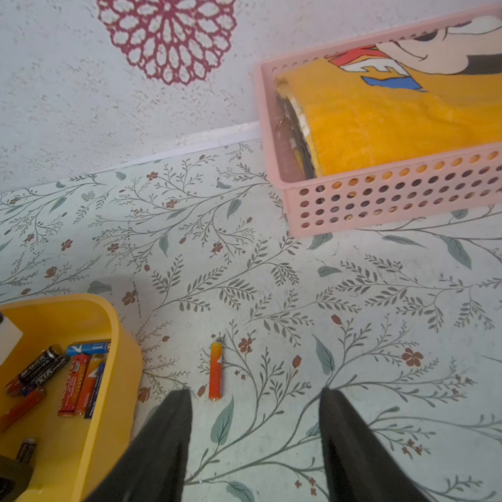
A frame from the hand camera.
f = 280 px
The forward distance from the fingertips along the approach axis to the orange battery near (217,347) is 13 cm.
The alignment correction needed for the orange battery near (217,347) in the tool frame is 4 cm left and 10 cm down.
